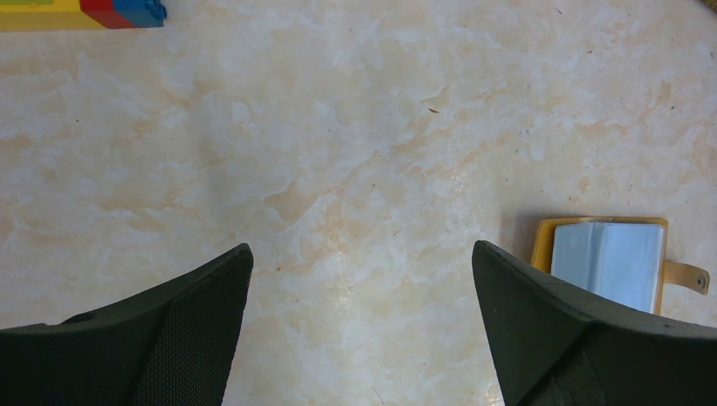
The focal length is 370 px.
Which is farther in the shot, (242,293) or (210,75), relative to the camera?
(210,75)

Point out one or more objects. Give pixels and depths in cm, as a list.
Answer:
- card holder [604, 258]: 32.8 cm

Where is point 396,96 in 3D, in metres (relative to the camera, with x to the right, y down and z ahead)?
(0.027, -0.087, 0.299)

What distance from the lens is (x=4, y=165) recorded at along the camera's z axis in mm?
266

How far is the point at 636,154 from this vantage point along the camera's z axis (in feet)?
1.093

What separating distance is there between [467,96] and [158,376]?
29.2cm

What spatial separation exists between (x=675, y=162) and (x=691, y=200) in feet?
0.133

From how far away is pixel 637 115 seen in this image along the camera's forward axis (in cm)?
32.9

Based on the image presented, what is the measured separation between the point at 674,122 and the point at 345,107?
30.5cm

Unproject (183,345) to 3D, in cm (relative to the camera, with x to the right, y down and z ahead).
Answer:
(-4.5, 3.6, 9.1)

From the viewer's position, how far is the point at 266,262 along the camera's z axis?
0.978 ft

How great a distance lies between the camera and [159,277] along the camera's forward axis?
0.288 meters

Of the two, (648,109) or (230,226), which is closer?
(230,226)

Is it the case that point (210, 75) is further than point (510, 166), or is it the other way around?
point (510, 166)

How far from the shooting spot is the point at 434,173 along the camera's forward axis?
0.309 metres

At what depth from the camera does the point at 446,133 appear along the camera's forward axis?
12.10 inches

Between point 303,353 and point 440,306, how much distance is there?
0.411 ft

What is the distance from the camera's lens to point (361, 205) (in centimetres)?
30.4
